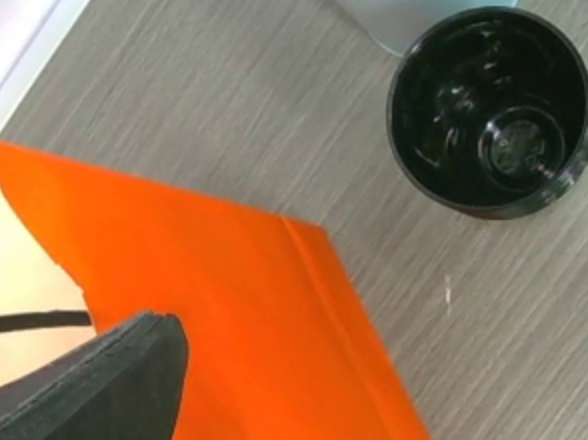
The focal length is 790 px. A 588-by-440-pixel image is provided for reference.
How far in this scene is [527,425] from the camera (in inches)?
16.55

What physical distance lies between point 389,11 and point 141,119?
21.8 cm

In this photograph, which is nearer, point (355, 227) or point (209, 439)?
point (209, 439)

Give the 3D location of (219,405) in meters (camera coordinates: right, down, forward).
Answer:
(-0.023, 0.059, 0.255)

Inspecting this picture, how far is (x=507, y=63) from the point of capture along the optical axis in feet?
1.17

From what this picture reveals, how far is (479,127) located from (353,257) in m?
0.12

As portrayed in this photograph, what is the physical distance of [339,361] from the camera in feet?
1.26

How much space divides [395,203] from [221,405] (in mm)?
236

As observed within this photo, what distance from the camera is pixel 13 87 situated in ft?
1.98

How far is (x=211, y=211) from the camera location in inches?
13.98

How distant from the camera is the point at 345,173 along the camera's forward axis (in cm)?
48.2

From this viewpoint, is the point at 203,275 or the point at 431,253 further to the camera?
the point at 431,253

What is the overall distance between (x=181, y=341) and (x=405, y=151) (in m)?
0.21

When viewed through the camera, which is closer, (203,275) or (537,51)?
(203,275)

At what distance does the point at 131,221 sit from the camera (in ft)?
0.93

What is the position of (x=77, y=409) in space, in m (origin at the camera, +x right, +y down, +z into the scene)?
(-0.028, 0.024, 0.107)

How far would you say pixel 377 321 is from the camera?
0.46 metres

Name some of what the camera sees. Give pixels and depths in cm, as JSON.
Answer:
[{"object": "orange bag", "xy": [285, 411], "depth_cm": 29.7}]
